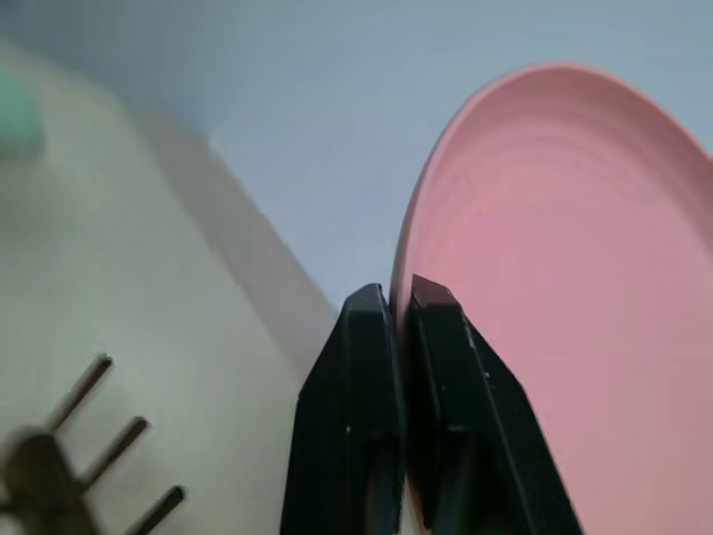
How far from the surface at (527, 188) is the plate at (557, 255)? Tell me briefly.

approx 1.0 inches

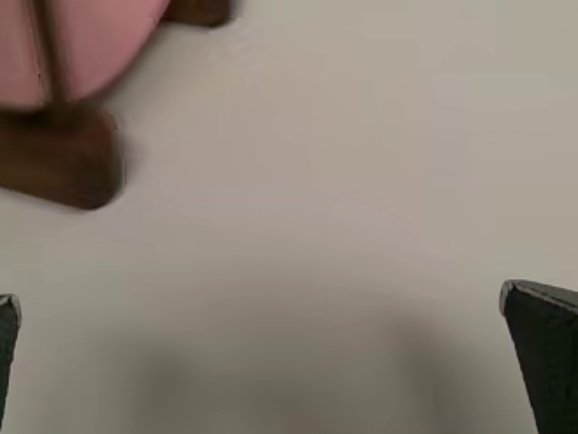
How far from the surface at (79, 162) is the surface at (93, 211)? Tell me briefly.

approx 0.6 inches

